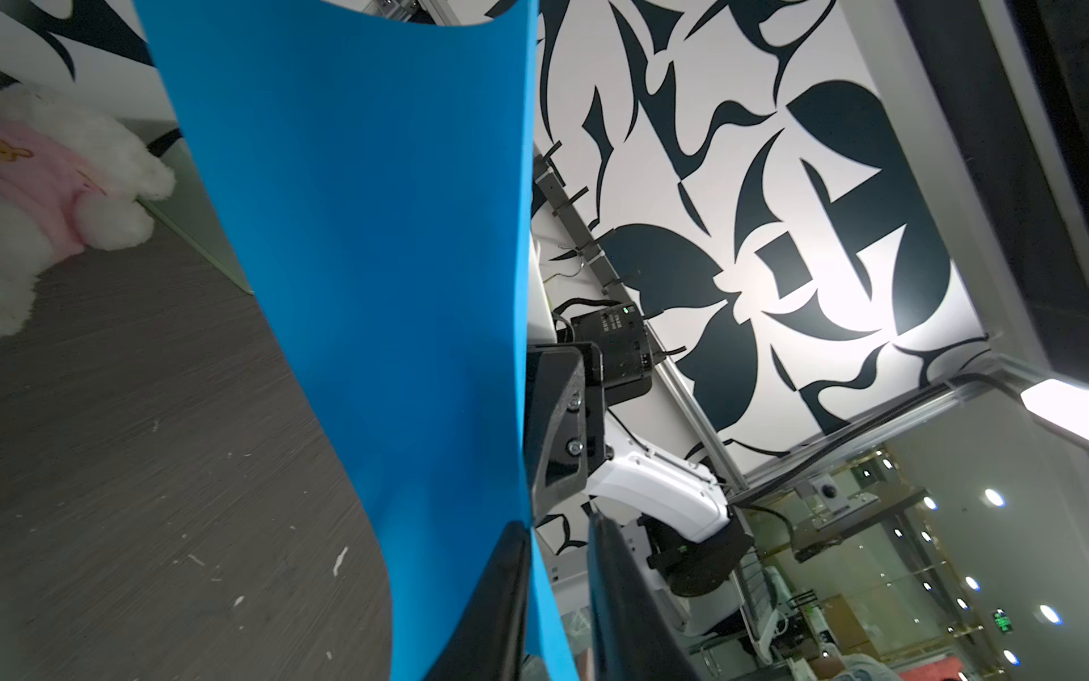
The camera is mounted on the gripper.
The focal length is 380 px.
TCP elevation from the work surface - 451 mm
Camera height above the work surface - 502 mm
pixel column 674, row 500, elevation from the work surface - 415 mm
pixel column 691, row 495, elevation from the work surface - 431 mm
